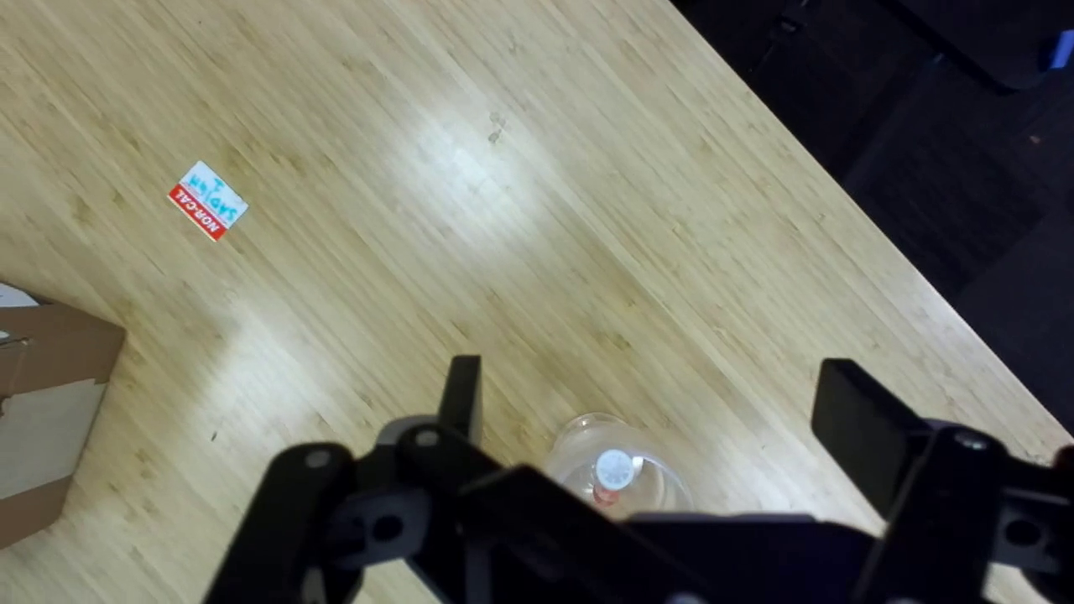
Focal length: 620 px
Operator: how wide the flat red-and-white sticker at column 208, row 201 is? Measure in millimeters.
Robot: About 52 mm across.
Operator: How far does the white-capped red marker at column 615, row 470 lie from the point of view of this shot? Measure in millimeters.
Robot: It's 295 mm away.
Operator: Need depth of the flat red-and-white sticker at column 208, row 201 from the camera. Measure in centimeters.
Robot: I'd estimate 45.7 cm.
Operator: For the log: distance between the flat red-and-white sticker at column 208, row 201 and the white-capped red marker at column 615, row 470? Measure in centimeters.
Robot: I get 36.0 cm.
